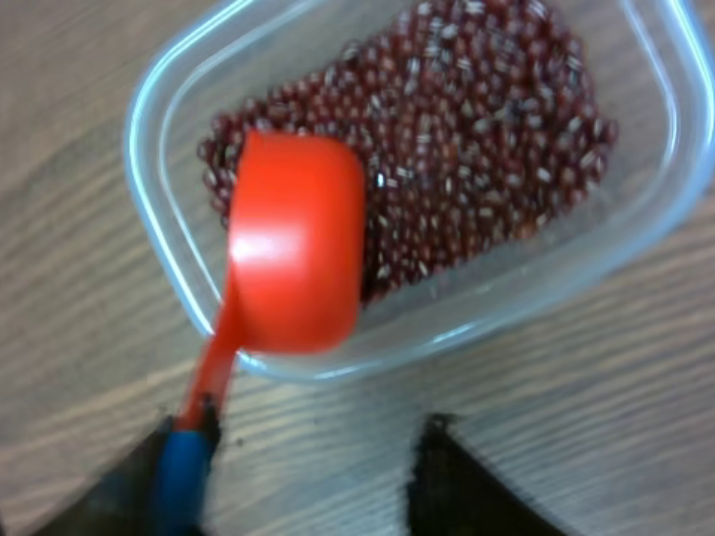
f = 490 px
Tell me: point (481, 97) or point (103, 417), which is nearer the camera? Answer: Weighing point (481, 97) against point (103, 417) for camera distance, the nearer is point (481, 97).
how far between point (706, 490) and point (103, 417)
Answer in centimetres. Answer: Point (103, 417) lies at a distance from point (706, 490) of about 26.8 cm.
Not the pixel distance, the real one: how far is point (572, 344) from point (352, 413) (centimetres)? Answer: In the real scene, point (572, 344) and point (352, 413) are separated by 9.8 cm, point to point.
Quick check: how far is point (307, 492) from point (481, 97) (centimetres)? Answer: A string stretched from point (307, 492) to point (481, 97) would measure 18.3 cm.
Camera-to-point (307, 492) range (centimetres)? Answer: Point (307, 492) lies at roughly 22.2 cm from the camera.
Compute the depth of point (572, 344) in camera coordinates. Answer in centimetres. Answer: The image puts point (572, 344) at a depth of 21.1 cm.
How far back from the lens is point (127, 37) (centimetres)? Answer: The distance between the lens and point (127, 37) is 21.3 cm.
